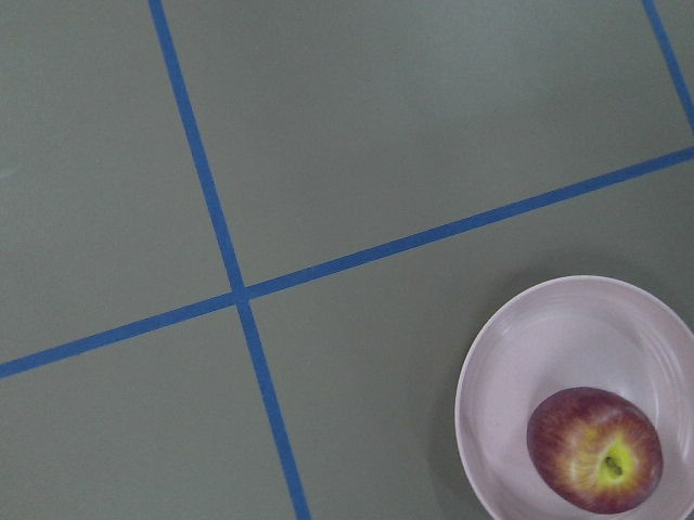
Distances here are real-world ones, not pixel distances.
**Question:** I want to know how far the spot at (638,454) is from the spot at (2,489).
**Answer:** 0.427 metres

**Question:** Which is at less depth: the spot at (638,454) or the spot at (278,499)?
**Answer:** the spot at (638,454)

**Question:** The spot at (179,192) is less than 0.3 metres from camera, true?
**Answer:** no

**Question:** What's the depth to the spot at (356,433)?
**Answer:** 0.374 metres

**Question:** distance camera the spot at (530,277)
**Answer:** 0.398 metres

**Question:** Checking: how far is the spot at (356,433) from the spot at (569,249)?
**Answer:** 0.222 metres

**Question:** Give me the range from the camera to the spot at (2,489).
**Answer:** 0.352 metres

